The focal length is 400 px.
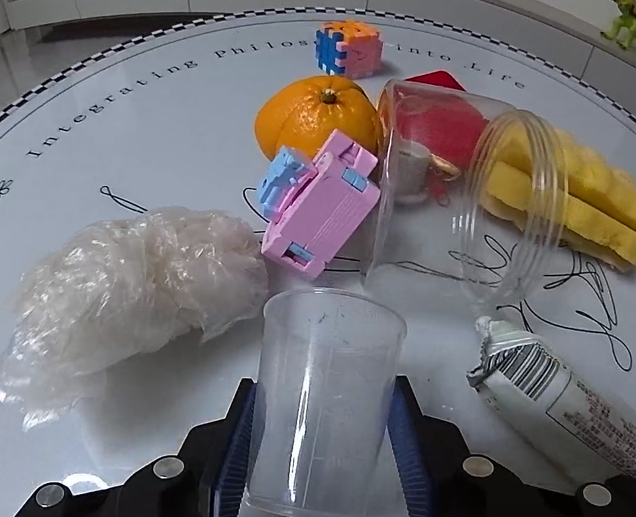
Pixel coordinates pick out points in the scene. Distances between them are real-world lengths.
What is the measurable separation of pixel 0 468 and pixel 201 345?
104 mm

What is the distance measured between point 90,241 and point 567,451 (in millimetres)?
163

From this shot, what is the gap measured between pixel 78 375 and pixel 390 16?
0.49 meters

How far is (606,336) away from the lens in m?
0.16

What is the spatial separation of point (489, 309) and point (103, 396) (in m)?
0.17

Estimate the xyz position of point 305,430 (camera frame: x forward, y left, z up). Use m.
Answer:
(0.088, 0.003, -0.040)

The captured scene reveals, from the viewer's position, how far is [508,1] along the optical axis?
867 mm

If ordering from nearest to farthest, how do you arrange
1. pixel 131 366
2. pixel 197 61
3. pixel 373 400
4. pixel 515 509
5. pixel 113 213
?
pixel 515 509, pixel 373 400, pixel 131 366, pixel 113 213, pixel 197 61

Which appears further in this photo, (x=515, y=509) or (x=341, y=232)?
(x=341, y=232)

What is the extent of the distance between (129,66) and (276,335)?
34.1 centimetres

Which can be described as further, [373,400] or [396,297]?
[396,297]

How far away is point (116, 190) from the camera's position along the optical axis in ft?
0.68

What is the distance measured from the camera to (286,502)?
0.08 metres

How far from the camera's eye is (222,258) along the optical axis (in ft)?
0.45

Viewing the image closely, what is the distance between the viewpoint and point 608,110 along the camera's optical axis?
333 millimetres

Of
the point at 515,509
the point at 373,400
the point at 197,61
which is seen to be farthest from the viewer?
the point at 197,61

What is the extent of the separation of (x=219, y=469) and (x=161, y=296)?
62 millimetres

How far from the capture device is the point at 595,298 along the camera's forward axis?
0.568 ft

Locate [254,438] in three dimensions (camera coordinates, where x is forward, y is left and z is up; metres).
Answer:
(0.093, 0.016, -0.045)

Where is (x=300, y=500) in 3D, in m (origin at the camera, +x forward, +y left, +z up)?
(0.082, 0.004, -0.056)

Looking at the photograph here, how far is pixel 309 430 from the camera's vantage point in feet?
0.29

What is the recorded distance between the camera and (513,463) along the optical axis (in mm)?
122

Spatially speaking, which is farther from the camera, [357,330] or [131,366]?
[131,366]
